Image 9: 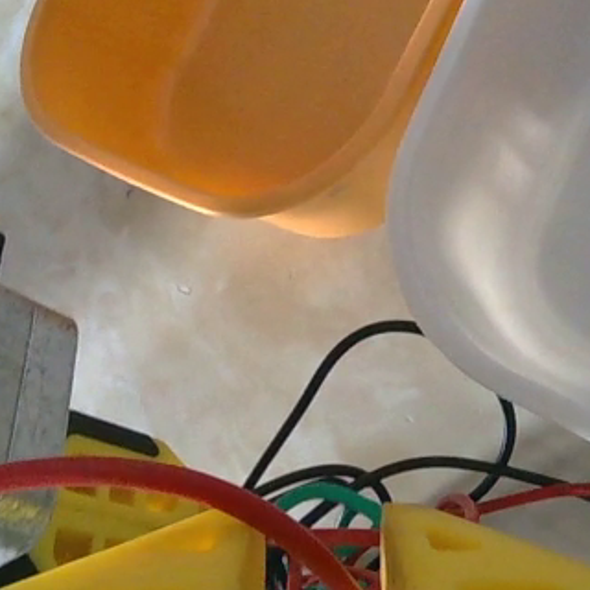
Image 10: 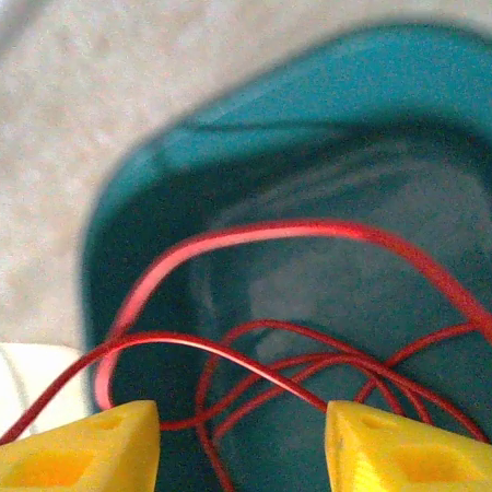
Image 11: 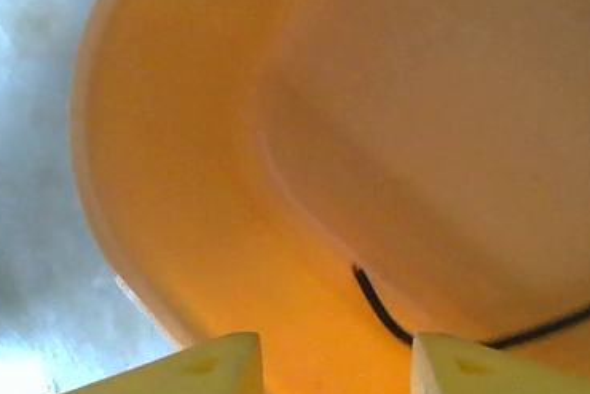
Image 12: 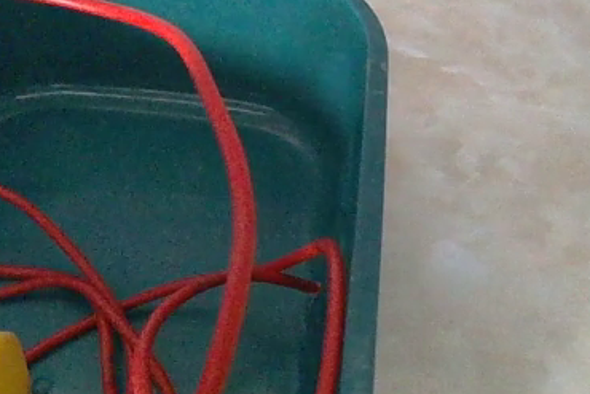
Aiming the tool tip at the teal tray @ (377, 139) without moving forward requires 1.0 centimeters to the right and 0.6 centimeters up.
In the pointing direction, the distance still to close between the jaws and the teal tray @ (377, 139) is 6.2 centimeters.
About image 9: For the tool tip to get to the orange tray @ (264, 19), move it 2.2 centimeters to the left, 3.4 centimeters up and 24.5 centimeters forward.
